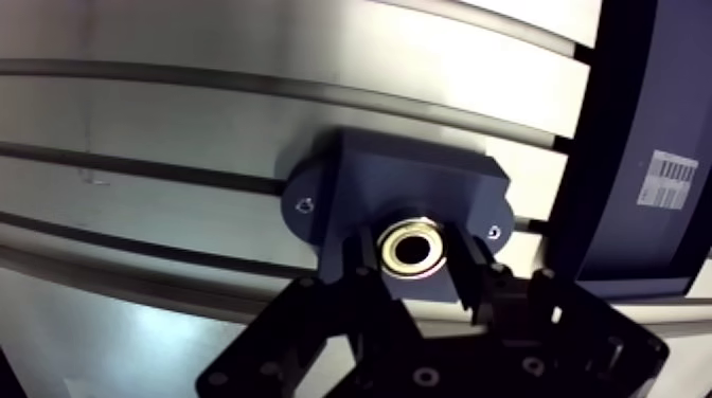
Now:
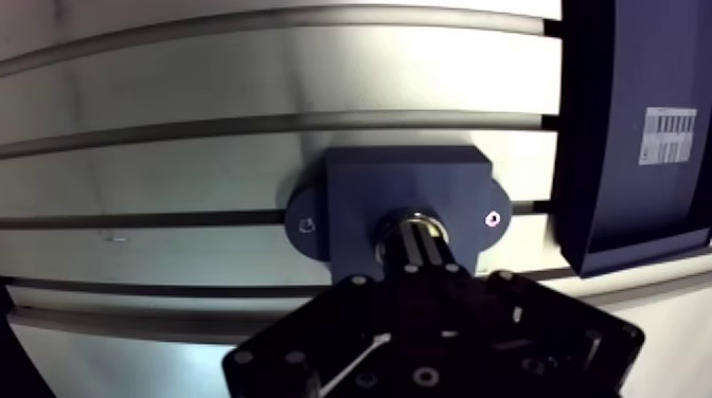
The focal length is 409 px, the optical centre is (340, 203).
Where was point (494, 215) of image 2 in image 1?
[495, 229]
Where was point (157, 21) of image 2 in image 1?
out of view
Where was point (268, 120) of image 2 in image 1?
[286, 84]
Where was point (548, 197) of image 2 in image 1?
[546, 218]
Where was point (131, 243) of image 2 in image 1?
[112, 190]
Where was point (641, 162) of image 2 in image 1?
[639, 201]
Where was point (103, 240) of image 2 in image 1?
[82, 181]
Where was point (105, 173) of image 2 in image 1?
[100, 108]
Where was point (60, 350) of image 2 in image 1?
[13, 293]
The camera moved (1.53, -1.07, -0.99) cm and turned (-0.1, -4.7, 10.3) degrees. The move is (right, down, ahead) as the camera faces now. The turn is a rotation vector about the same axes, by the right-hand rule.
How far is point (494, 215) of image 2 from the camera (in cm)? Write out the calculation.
In image 1: (495, 229)
Lens distortion: too large to triangulate
Depth by eye ~ 20.4 cm
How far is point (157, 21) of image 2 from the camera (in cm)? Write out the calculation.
In image 1: out of view, so can't triangulate
Depth by eye ~ 16.2 cm
